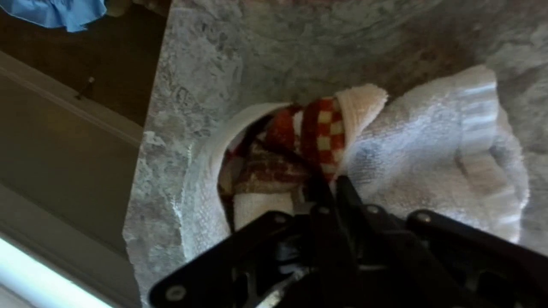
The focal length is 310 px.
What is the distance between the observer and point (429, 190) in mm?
147

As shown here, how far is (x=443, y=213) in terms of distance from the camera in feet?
0.47

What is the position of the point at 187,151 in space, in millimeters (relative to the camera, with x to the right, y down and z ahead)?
(-66, -4, 236)

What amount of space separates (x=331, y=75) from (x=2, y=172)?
664 millimetres

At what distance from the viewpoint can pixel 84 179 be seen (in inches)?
24.44

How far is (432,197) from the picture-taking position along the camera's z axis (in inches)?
5.74

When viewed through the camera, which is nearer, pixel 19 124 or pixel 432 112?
pixel 432 112

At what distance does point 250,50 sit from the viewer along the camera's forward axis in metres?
0.20

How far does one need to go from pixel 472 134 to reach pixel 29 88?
43.05 inches

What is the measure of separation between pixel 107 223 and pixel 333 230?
0.54 meters

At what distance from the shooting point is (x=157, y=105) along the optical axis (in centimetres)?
23.3

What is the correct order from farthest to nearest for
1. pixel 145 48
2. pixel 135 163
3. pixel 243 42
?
pixel 145 48 → pixel 135 163 → pixel 243 42

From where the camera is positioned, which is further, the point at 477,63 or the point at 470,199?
the point at 477,63

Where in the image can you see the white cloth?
(427, 149)

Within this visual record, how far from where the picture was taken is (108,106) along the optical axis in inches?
35.38

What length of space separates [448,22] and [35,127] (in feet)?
2.83

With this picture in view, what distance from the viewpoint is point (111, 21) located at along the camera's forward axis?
0.83 metres

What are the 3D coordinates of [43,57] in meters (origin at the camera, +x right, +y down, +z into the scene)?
(-0.696, -0.299, 0.942)
